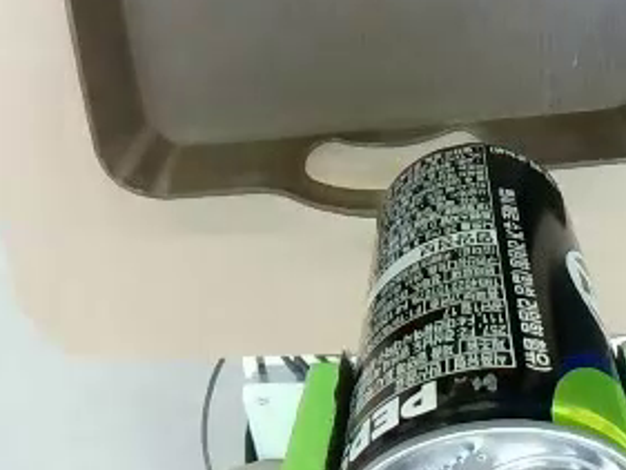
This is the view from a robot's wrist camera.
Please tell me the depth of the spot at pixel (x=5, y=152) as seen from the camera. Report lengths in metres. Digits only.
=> 0.428
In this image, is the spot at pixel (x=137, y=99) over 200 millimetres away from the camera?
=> yep
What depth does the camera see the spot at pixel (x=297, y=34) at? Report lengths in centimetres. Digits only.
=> 37.0
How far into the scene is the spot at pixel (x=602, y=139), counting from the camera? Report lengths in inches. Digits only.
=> 13.9
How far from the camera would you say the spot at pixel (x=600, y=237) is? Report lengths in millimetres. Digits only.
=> 387
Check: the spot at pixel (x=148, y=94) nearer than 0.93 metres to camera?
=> yep
